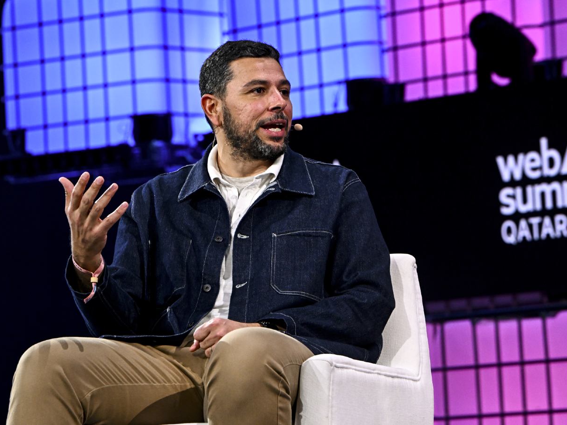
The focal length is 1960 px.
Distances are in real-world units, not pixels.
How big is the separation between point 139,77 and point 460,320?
3201 mm

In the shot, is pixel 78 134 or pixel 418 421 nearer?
pixel 418 421

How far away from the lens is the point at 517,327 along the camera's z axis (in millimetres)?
12080

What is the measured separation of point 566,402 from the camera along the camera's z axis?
11657mm

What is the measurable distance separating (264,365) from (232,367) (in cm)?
7

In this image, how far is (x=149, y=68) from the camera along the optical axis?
13668 mm

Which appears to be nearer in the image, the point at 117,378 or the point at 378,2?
the point at 117,378

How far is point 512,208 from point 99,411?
20.7 ft

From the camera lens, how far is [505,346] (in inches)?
477

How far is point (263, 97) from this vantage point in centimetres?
564

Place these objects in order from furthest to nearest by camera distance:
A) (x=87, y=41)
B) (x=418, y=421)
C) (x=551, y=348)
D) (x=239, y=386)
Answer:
1. (x=87, y=41)
2. (x=551, y=348)
3. (x=418, y=421)
4. (x=239, y=386)

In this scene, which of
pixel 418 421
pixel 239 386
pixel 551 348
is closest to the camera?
pixel 239 386

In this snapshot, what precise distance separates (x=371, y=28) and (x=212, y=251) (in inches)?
304

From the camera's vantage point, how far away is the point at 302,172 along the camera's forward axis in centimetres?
552

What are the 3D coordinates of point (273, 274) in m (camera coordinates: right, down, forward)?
(-0.03, 0.16, 5.20)

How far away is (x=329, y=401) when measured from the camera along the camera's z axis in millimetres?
4398

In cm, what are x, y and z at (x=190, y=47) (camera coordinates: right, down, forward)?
(-66, -117, 1383)

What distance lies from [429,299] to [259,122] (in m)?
5.55

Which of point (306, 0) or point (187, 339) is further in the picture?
point (306, 0)

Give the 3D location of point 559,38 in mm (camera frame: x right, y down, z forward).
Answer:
(1741, -1096, 12314)

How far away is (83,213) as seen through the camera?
15.6ft

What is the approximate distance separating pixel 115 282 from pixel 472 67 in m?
8.05

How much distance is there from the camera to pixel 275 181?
543 cm
